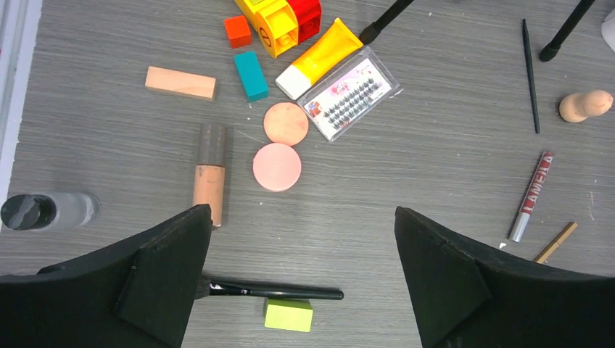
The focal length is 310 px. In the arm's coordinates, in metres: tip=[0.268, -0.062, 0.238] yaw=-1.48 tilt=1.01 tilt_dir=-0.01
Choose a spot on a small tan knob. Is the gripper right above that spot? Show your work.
Small tan knob: at (582, 105)
Where the gripper would land: (275, 216)
Error right in the image ≈ 0.388 m
Error up in the image ≈ 0.140 m
Image right, in the arm's axes = (cos(yaw), sin(yaw)) = (cos(-1.48), sin(-1.48)) = (0.091, -0.996)
Image up, in the arm's axes = (-sin(yaw), cos(yaw)) = (0.996, 0.091)
Move = error right × image right + error up × image up = 0.388 × (0.091, -0.996) + 0.140 × (0.996, 0.091) = (0.175, -0.374) m
New position = tip + move = (0.268, -0.062) + (0.175, -0.374) = (0.443, -0.436) m
Length of the move = √(0.175² + (-0.374)²) = 0.413 m
Lined up (within 0.02 m)? 0.413 ≥ 0.02, so no
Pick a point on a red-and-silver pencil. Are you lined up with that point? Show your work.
Red-and-silver pencil: at (537, 184)
Where the gripper would land: (275, 216)
Error right in the image ≈ 0.340 m
Error up in the image ≈ 0.040 m
Image right, in the arm's axes = (cos(yaw), sin(yaw)) = (cos(-1.48), sin(-1.48)) = (0.091, -0.996)
Image up, in the arm's axes = (-sin(yaw), cos(yaw)) = (0.996, 0.091)
Move = error right × image right + error up × image up = 0.340 × (0.091, -0.996) + 0.040 × (0.996, 0.091) = (0.071, -0.335) m
New position = tip + move = (0.268, -0.062) + (0.071, -0.335) = (0.339, -0.397) m
Length of the move = √(0.071² + (-0.335)²) = 0.342 m
Lined up (within 0.02 m)? 0.342 ≥ 0.02, so no
